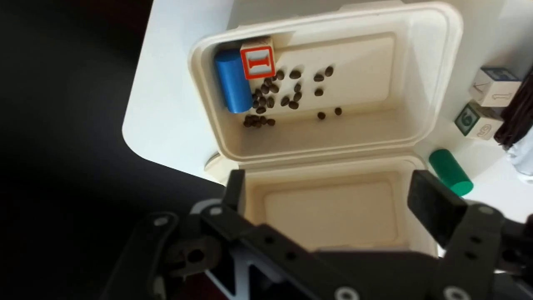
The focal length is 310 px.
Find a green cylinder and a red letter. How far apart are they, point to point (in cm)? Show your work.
Green cylinder: at (450, 171), depth ≈ 37.7 cm
Red letter: at (257, 58), depth ≈ 28.7 cm
Offset in the image plane ≈ 25.9 cm
Depth offset = 37.7 - 28.7 = 9.0 cm
Straight-line distance = √(offset in the image plane² + depth offset²) = √(25.9² + 9.0²) = 27.4 cm
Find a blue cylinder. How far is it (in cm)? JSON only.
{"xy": [234, 83], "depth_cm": 30.7}
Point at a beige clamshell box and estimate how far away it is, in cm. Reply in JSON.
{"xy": [358, 141], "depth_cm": 34.8}
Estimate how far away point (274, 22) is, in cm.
25.4
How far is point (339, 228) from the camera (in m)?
0.38
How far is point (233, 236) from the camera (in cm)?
9.6
